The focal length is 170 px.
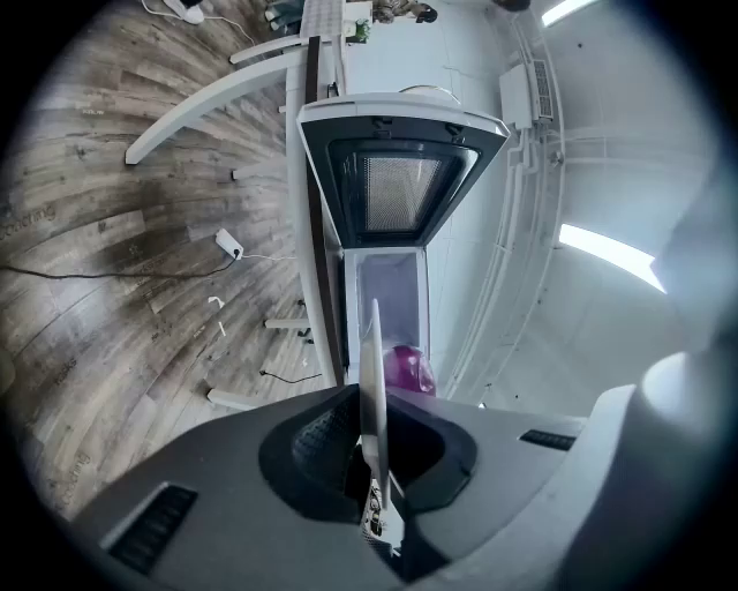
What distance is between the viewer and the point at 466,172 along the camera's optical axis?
0.20m

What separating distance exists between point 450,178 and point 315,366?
108.67 inches

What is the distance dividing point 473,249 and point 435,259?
0.66 m

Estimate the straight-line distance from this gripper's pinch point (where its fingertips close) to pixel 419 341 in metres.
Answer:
0.41

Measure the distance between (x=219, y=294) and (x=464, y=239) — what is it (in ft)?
9.73

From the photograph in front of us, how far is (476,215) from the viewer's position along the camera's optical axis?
226.4 cm

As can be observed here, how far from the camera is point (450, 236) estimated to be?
2444 millimetres

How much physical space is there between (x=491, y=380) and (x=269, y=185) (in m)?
4.67

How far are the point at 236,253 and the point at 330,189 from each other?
40.47 inches

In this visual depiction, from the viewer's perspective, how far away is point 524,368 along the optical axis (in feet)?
7.80

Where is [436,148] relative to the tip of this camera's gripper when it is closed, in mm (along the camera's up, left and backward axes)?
(227, -72, -53)

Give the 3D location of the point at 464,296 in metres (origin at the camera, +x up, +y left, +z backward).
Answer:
(-0.029, -1.694, -2.884)

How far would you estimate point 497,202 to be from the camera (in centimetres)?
213.2

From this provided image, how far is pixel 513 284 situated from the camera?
2.29 m

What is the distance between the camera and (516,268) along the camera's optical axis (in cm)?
219.2

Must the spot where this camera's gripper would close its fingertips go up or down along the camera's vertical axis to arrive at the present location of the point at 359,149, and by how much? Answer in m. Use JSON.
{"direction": "up", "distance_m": 0.223}

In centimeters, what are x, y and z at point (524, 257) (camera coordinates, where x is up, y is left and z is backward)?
(55.9, -237.1, -212.2)

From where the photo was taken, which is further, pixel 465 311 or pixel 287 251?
pixel 465 311

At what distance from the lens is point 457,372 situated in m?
3.40

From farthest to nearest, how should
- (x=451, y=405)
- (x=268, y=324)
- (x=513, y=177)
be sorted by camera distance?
(x=513, y=177) → (x=268, y=324) → (x=451, y=405)

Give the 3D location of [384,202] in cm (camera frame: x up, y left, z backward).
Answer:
(16.8, -2.8, -29.5)

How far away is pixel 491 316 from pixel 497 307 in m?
0.20

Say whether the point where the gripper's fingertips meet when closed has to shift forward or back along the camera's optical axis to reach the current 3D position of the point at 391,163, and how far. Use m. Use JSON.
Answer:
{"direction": "forward", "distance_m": 0.088}

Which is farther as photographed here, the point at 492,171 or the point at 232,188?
the point at 492,171

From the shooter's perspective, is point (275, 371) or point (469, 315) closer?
point (275, 371)

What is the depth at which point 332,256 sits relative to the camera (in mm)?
398

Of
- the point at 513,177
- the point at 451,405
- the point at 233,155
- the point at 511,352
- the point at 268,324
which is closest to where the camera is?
the point at 451,405
